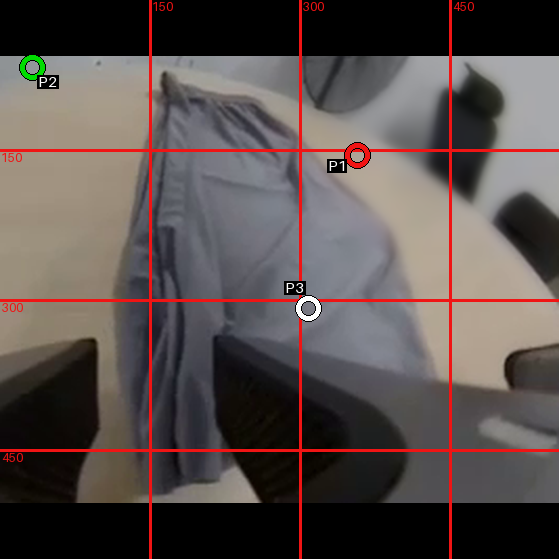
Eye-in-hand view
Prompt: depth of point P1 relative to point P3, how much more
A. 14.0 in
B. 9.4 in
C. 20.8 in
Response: A. 14.0 in

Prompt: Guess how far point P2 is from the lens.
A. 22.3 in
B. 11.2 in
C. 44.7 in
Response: A. 22.3 in

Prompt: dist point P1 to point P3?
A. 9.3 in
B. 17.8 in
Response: B. 17.8 in

